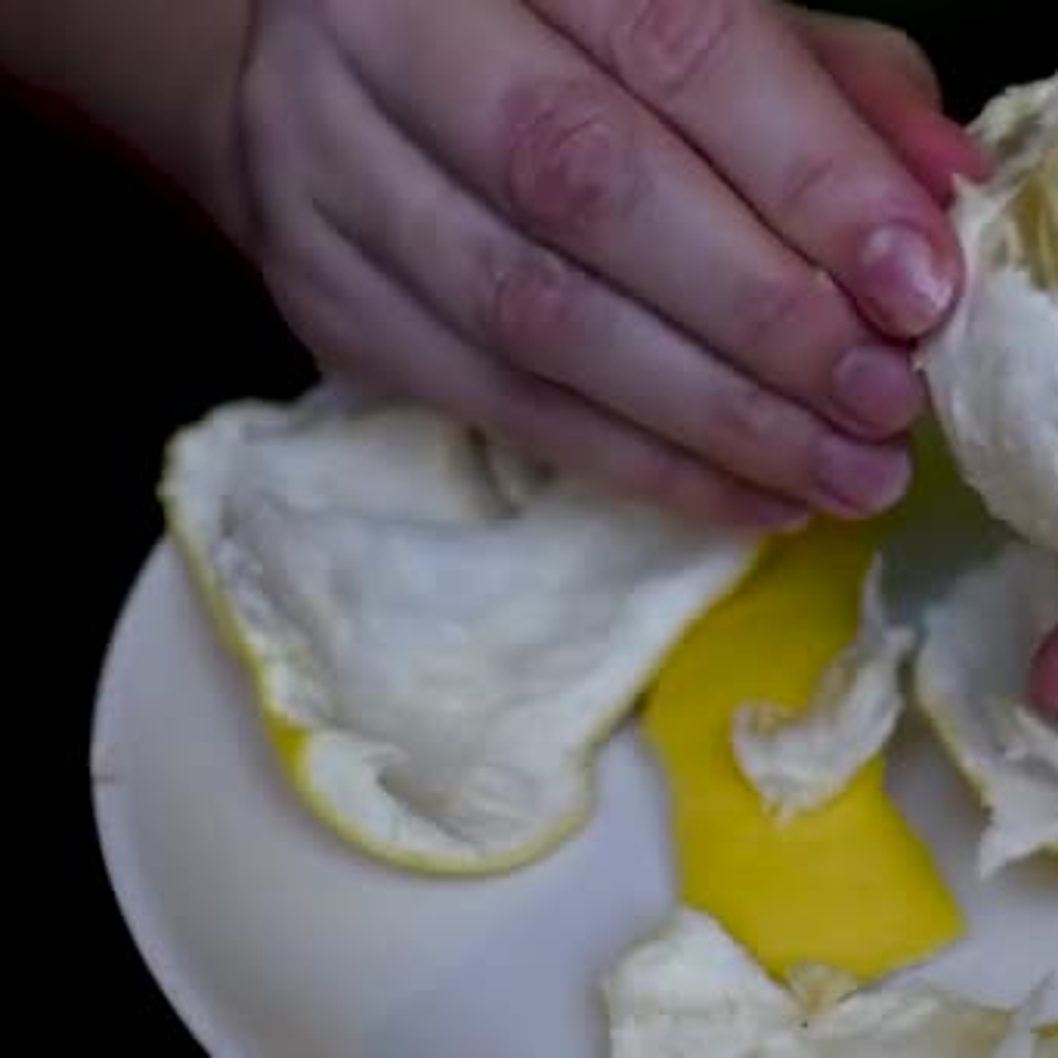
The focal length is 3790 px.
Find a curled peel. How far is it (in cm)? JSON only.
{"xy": [827, 716], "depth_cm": 58.6}
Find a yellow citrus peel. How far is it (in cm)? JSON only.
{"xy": [821, 849], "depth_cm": 57.7}
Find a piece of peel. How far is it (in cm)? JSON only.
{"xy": [431, 620], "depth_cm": 61.0}
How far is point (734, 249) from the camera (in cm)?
53.8
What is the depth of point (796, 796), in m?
0.58
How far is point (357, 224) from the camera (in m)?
0.58
